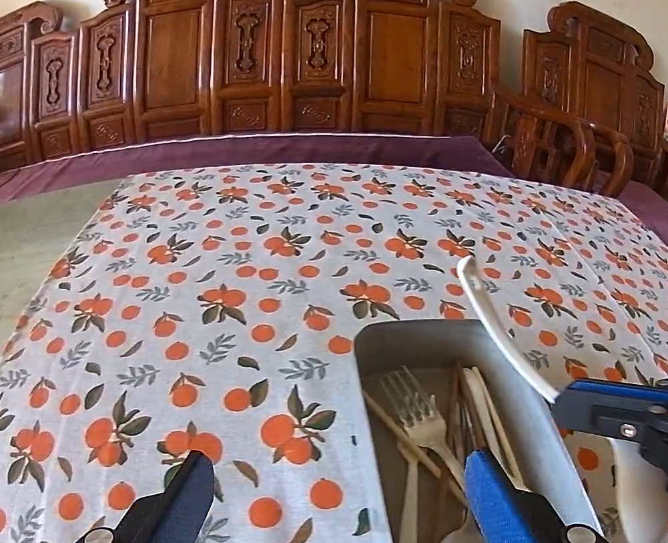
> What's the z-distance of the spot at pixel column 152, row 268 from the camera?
17 inches
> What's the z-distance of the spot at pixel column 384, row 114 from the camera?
50 inches
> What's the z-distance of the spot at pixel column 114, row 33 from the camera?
43 inches
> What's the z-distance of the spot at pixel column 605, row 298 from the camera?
17 inches
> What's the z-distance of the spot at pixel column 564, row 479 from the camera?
8 inches
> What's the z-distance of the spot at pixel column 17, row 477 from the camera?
8 inches
